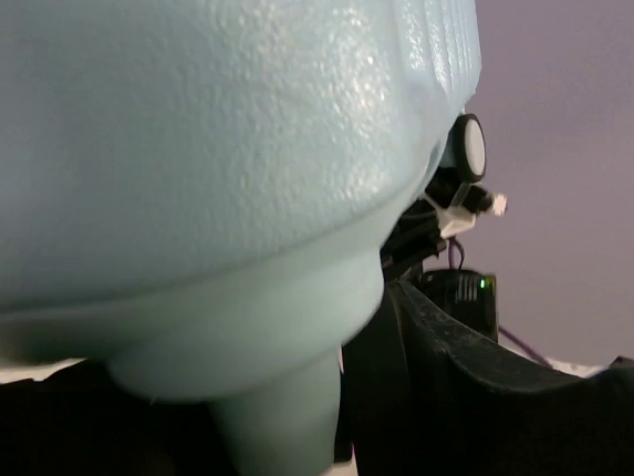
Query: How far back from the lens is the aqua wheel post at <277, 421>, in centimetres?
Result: roughly 8.7 cm
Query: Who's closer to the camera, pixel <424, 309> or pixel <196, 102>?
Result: pixel <196, 102>
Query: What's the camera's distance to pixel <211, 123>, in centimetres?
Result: roughly 6.4 cm
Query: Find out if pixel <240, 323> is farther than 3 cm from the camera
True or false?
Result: true
